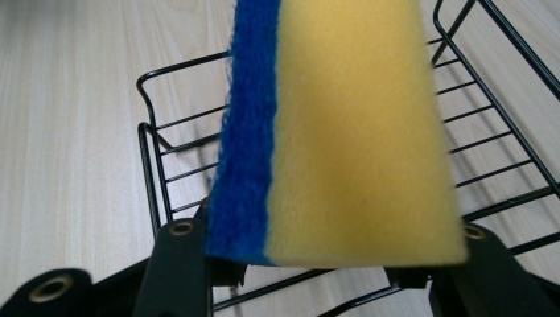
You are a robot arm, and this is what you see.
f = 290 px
farthest of the spot at 197,152 and the spot at 470,215: The spot at 197,152.
range to the spot at 379,287: 6 inches.
viewer distance to the spot at 64,71: 10 inches.
the spot at 470,74 z-depth: 7 inches.
